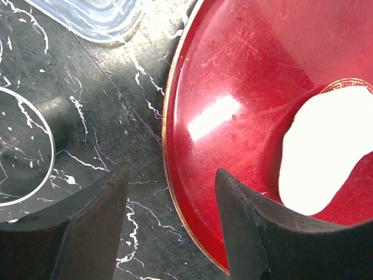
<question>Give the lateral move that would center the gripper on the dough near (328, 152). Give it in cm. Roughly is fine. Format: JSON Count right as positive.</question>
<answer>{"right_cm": 12}</answer>
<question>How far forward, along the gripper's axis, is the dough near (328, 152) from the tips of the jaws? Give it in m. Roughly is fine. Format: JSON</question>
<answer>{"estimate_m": 0.04}</answer>
